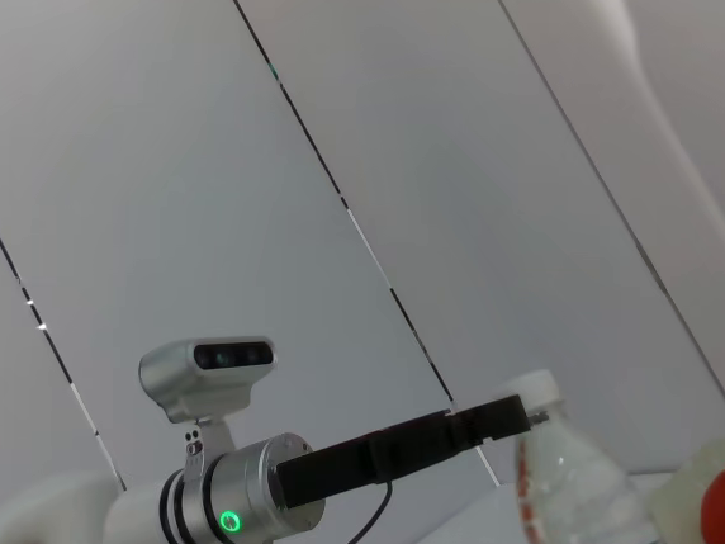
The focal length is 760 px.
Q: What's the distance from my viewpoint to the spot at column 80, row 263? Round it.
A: 0.90 meters
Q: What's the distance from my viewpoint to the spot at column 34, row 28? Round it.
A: 0.94 meters
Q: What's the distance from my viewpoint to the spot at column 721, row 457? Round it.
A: 0.57 meters
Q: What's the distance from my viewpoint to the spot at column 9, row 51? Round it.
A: 0.92 meters
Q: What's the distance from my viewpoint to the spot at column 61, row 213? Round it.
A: 0.91 meters
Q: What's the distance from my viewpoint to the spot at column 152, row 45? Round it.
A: 0.99 meters
